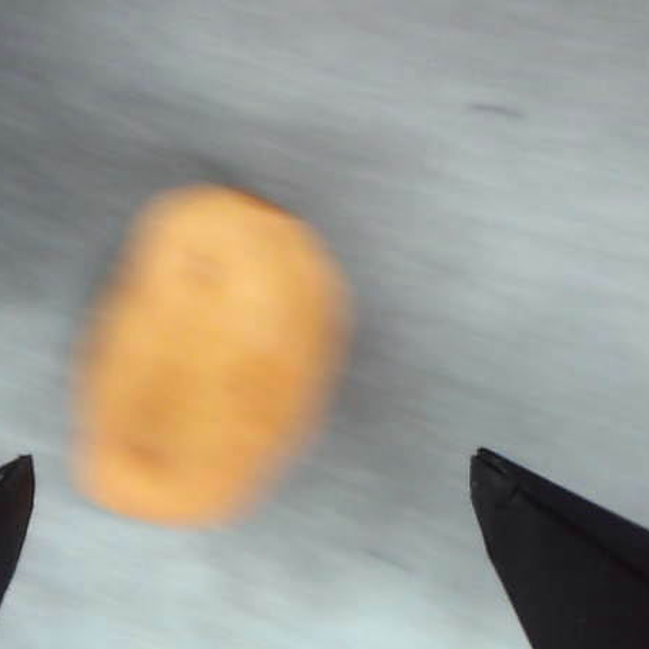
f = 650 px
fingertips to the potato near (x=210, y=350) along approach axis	3.7 cm.
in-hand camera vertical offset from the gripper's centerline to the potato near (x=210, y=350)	1.3 cm up.
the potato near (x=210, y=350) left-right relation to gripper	Left.
